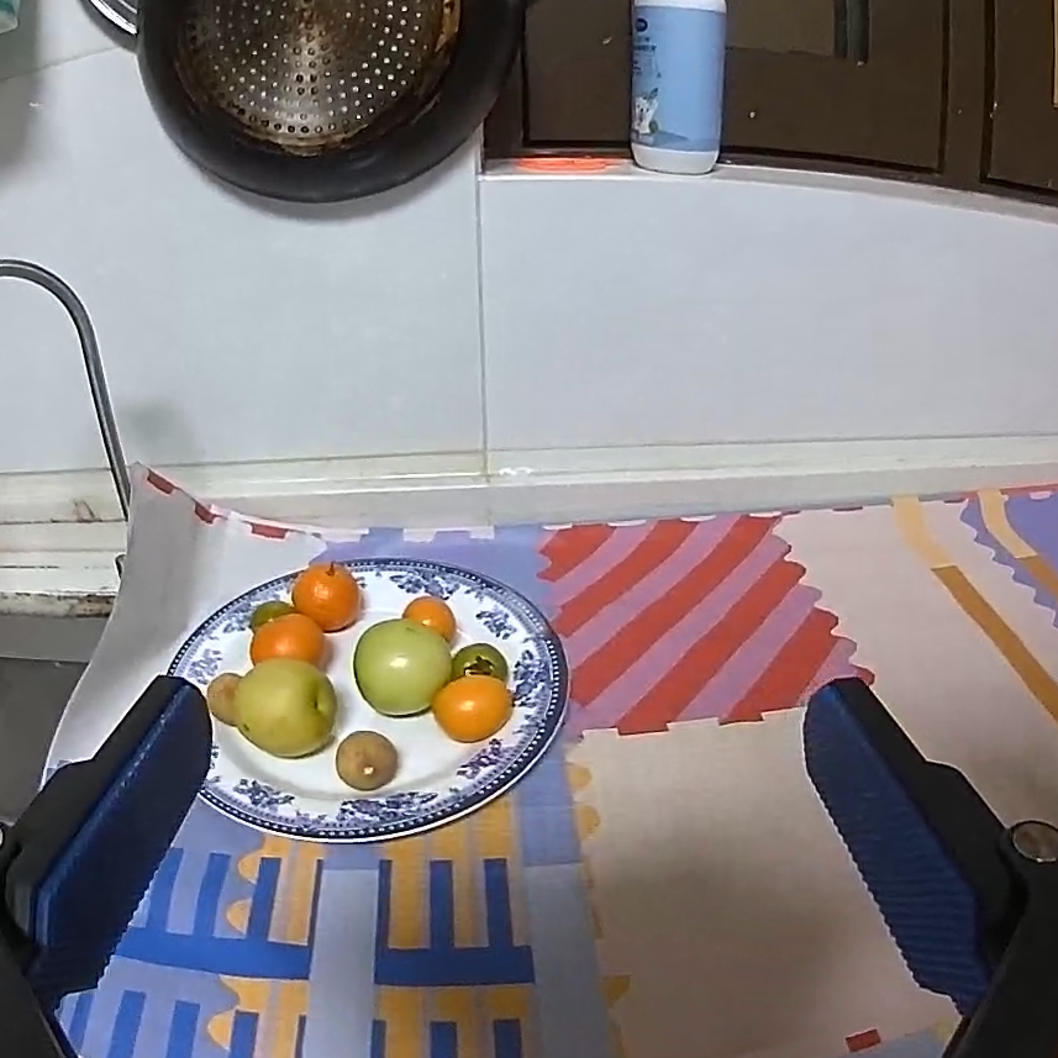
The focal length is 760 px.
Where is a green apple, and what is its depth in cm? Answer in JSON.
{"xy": [285, 705], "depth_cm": 33.2}
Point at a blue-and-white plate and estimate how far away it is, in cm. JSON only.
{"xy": [443, 778], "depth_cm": 33.3}
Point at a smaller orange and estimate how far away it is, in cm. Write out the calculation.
Pixel: (470, 705)
Edge pixels: (432, 709), (511, 709)
Size in the image = 511 - 432 = 79 px
True size: about 3.8 cm
Depth = focal length * true size / size in the image = 760 * 3.8 / 79 = 36.6 cm
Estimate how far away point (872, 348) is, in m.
0.503
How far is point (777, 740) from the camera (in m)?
0.357
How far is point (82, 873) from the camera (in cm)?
6.7
